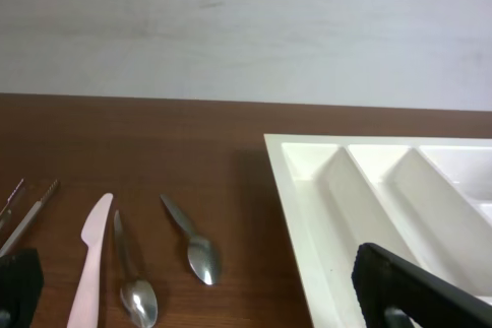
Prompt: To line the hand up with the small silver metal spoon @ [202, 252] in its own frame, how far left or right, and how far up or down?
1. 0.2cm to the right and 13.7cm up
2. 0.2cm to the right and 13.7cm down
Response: 2

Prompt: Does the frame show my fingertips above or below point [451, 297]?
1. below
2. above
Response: 2

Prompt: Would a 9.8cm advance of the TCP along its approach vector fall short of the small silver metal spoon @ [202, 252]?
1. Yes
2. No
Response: 1

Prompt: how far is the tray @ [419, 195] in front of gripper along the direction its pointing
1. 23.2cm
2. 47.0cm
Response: 1

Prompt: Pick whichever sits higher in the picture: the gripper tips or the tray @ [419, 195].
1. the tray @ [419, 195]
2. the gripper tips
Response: 1

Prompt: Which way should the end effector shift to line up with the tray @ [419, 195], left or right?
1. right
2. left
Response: 1

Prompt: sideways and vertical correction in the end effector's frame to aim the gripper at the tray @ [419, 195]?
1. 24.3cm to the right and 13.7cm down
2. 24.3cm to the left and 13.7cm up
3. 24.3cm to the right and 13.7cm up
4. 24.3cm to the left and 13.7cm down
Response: 1

